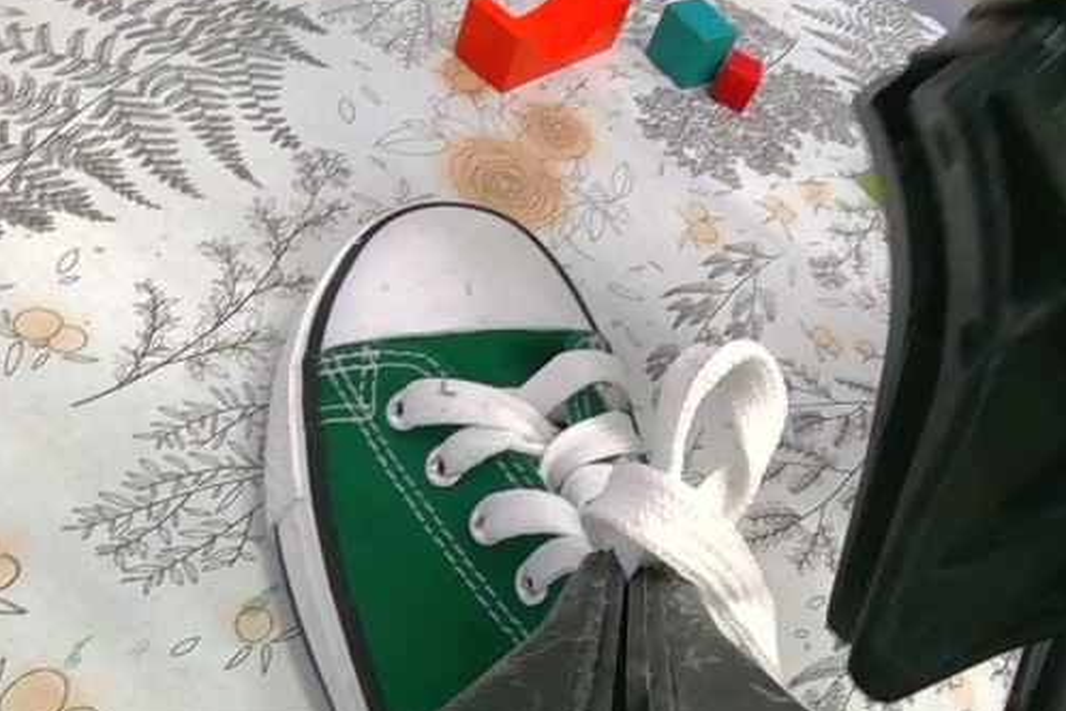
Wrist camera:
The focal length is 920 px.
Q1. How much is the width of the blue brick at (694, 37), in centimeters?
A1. about 3.3 cm

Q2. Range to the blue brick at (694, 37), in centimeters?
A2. about 39.0 cm

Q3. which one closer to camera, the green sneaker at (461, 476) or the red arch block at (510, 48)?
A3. the green sneaker

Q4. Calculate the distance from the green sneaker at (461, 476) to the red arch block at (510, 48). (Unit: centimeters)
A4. about 20.8 cm

